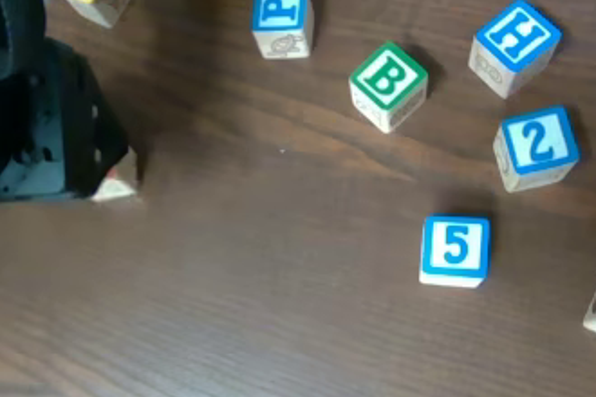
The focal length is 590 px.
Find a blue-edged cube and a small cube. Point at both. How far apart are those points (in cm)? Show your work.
Blue-edged cube: pixel (456, 237), depth ≈ 28.2 cm
Small cube: pixel (387, 82), depth ≈ 30.4 cm
Difference across the image ≈ 8.6 cm
Depth difference = 30.4 − 28.2 = 2.2 cm
Total distance = √(difference across the image² + depth difference²) = √(8.6² + 2.2²) = 8.9 cm
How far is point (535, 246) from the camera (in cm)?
30.0
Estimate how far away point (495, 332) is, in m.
0.30
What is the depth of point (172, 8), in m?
0.38
